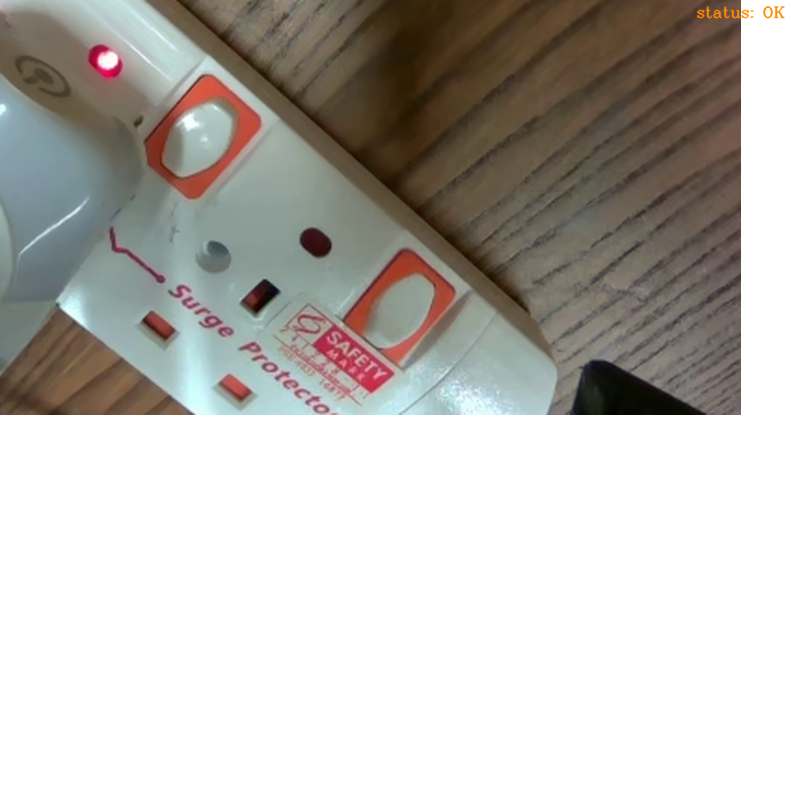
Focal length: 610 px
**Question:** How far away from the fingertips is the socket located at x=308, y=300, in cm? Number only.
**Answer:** 3

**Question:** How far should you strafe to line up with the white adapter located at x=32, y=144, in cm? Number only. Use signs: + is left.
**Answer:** +4

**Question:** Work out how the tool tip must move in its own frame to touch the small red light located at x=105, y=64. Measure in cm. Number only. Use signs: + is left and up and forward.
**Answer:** +3, +4, +4

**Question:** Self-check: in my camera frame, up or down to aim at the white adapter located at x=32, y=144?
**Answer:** up

